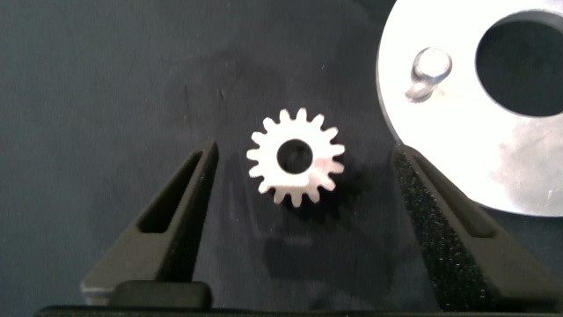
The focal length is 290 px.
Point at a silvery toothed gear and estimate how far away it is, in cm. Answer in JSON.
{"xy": [297, 130], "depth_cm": 12.4}
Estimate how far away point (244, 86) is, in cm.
15.4
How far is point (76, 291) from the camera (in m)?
0.153
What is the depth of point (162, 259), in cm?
6.8
